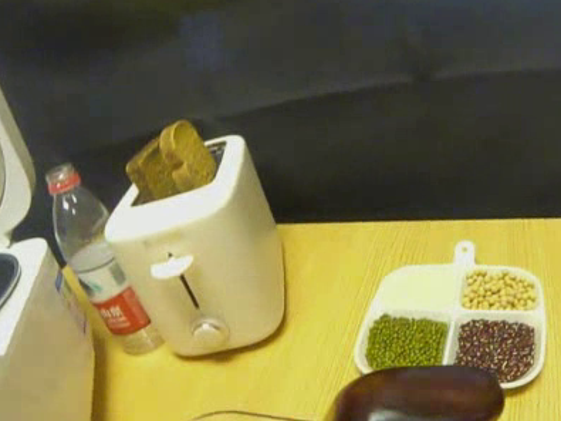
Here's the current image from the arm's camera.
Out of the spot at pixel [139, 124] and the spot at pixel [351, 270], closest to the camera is the spot at pixel [351, 270].
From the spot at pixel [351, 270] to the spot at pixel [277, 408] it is 208 mm.
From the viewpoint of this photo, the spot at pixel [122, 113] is 673 mm away.
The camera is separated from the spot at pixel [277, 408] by 347 mm.
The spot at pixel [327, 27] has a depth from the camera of 542 mm.
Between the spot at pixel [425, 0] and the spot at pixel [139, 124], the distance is 453 mm.
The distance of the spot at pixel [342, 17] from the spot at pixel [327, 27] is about 25 mm.
